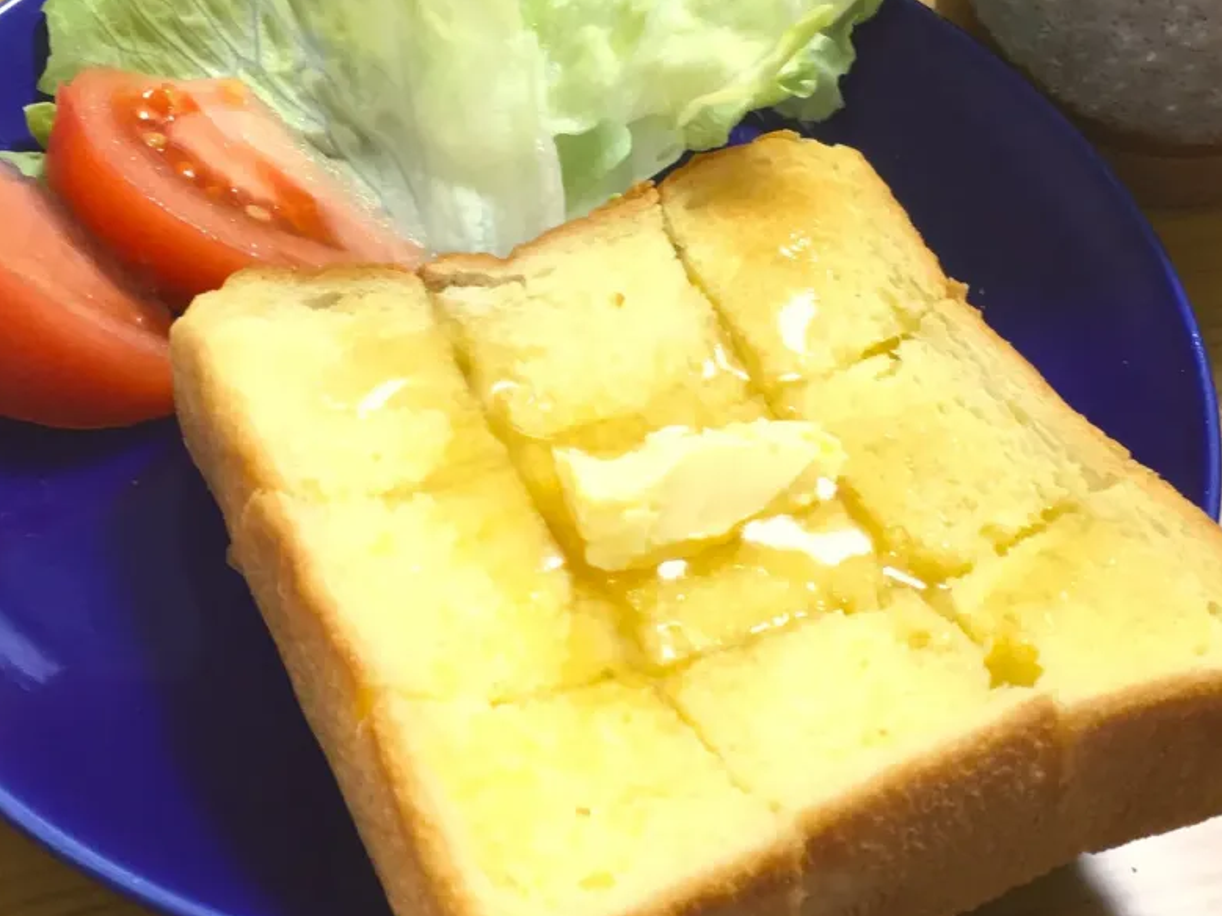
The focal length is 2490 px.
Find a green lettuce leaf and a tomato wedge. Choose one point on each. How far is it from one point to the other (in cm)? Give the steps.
Green lettuce leaf: pixel (323, 3), depth ≈ 39.0 cm
Tomato wedge: pixel (201, 182), depth ≈ 36.1 cm
Difference in the image plane ≈ 3.3 cm
Depth difference = 39.0 − 36.1 = 2.9 cm
Straight-line distance = √(difference in the image plane² + depth difference²) = √(3.3² + 2.9²) = 4.4 cm
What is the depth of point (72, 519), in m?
0.337
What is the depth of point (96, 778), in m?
0.310
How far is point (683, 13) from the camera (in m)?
0.387
